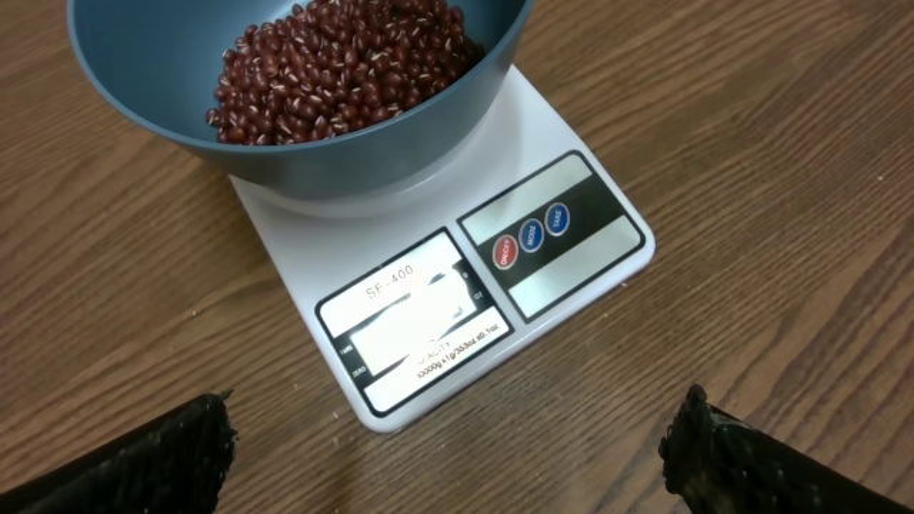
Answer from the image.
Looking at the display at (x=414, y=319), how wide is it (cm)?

6.6 centimetres

